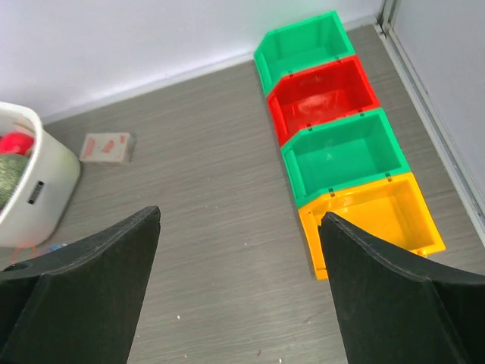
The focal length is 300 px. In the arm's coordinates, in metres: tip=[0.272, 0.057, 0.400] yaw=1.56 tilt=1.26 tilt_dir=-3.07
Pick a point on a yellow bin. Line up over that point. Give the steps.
Yellow bin: at (388, 208)
Where the gripper would land: (293, 275)
Error right in the image ≈ 0.167 m
Error up in the image ≈ 0.109 m
Image right, in the arm's axes = (cos(yaw), sin(yaw)) = (cos(1.56), sin(1.56)) = (0.011, 1.000)
Image up, in the arm's axes = (-sin(yaw), cos(yaw)) = (-1.000, 0.011)
Move = error right · image right + error up · image up = 0.167 · (0.011, 1.000) + 0.109 · (-1.000, 0.011) = (-0.107, 0.168) m
New position = tip + move = (0.272, 0.057) + (-0.107, 0.168) = (0.165, 0.225) m
Distance to move = √((-0.107)² + 0.168²) = 0.199 m
Lined up already (within 0.02 m)? 0.199 ≥ 0.02, so no
